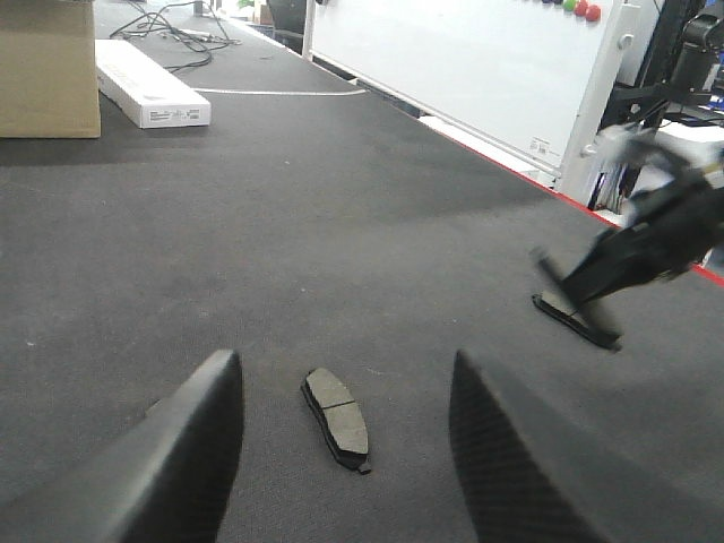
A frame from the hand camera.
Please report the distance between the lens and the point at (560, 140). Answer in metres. 1.108
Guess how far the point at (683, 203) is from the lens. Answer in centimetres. 46.2
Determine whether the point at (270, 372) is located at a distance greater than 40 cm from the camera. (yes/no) yes
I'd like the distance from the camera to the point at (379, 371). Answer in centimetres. 54.9
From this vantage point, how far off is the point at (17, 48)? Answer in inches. 33.8
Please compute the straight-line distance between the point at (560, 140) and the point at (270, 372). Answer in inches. 32.8
